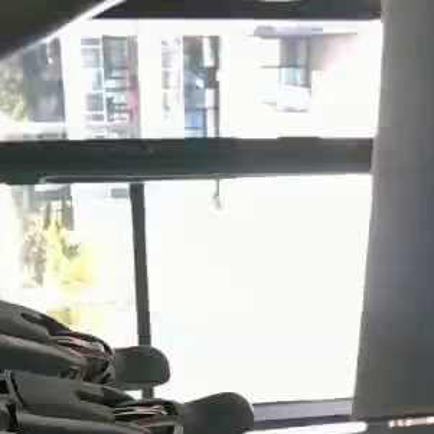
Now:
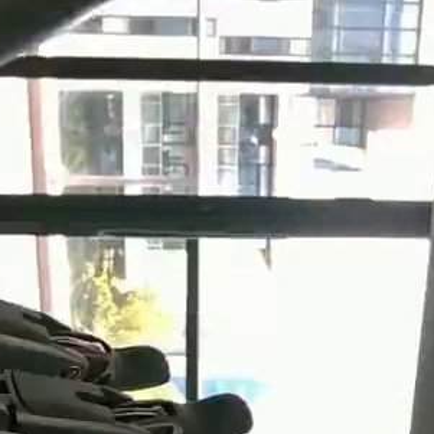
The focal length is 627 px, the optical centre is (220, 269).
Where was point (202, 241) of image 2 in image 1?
[148, 185]
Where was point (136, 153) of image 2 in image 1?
[78, 100]
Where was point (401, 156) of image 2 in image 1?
[347, 94]
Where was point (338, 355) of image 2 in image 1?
[287, 294]
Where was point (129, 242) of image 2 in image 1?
[75, 192]
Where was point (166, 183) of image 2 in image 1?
[110, 129]
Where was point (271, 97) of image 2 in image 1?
[215, 38]
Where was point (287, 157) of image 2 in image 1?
[232, 99]
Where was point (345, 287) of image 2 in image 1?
[292, 228]
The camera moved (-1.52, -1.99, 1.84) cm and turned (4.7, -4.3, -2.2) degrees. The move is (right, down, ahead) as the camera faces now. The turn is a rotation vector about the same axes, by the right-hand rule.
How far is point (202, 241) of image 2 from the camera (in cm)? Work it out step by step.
Match in image 1: (148, 185)
Lens distortion: small
Without the rotation = (148, 185) rotated by (-4.7, 4.3, 2.2) degrees = (198, 235)
Disparity in y = 235 − 241 = -6 px, too small to triangulate
Depth by eye ≈ 260.5 cm
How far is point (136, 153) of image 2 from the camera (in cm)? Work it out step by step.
Match in image 1: (78, 100)
Lens distortion: small
Without the rotation = (78, 100) rotated by (-4.7, 4.3, 2.2) degrees = (134, 152)
Disparity in x = 134 − 136 = -2 px, too small to triangulate
Depth by eye ≈ 249.9 cm
